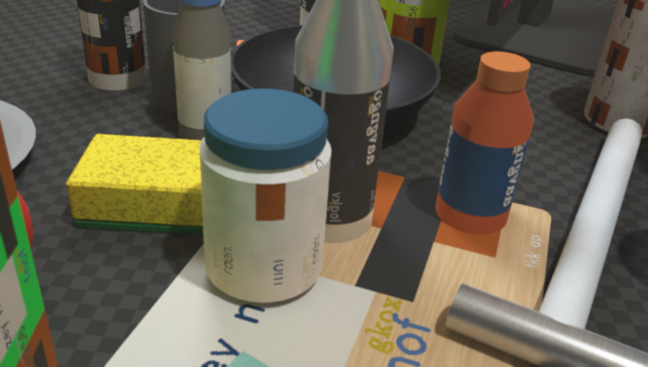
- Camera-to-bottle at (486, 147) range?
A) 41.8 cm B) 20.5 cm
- A) 41.8 cm
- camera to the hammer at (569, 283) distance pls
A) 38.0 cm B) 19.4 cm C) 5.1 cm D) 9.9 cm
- A) 38.0 cm
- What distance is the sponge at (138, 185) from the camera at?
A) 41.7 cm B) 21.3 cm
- A) 41.7 cm
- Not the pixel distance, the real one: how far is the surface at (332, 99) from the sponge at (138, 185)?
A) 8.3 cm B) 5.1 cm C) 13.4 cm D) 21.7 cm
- C) 13.4 cm
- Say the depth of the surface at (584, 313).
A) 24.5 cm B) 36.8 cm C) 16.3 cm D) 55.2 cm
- B) 36.8 cm
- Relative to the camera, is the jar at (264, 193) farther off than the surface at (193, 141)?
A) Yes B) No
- B) No
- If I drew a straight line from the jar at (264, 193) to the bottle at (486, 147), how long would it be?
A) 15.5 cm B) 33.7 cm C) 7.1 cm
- A) 15.5 cm
